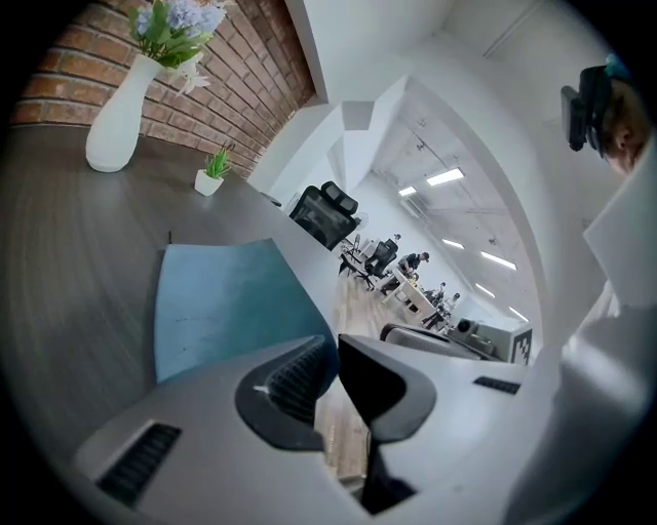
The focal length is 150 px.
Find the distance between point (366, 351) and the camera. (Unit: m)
about 0.08 metres

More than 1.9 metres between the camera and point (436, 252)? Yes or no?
yes

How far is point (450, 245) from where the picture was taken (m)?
about 4.42 metres

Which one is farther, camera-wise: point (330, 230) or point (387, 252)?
point (387, 252)

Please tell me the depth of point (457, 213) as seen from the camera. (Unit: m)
about 3.50 metres

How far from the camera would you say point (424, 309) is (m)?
about 3.14 metres

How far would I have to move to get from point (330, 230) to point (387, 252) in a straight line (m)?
about 2.23 metres

